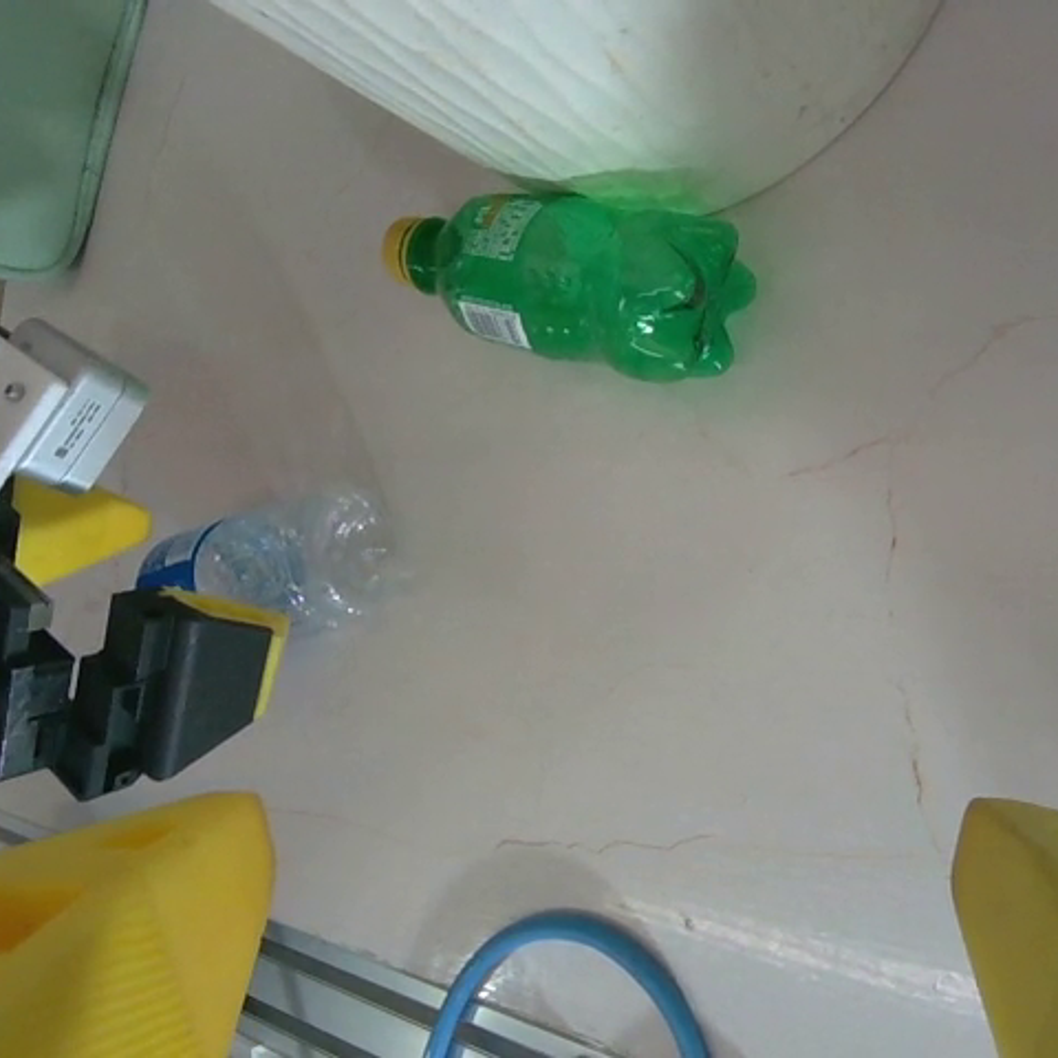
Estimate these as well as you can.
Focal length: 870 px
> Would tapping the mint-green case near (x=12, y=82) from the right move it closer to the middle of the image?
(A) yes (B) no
(B) no
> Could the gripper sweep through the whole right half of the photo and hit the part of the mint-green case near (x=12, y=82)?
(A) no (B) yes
(A) no
